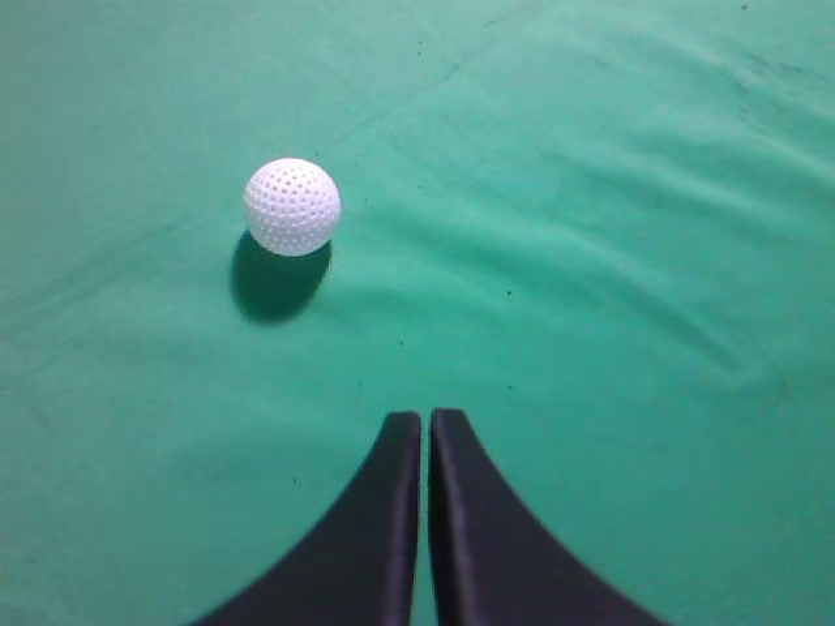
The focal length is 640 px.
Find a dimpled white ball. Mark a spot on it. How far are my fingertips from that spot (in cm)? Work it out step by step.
Where the fingertips would meet: at (429, 460), depth ≈ 12.0 cm
Dimpled white ball: at (291, 196), depth ≈ 24.9 cm
Ahead = object depth − fingertip depth = 24.9 − 12.0 = 12.9 cm
Right of the fingertips ≈ -5.1 cm
Down from the fingertips ≈ -6.9 cm
Straight-line distance = √(ahead² + right² + down²) = √(12.9² + (-5.1)² + (-6.9)²) = 15.5 cm
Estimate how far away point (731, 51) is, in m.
0.325
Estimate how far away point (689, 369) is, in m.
0.279
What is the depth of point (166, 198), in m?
0.284
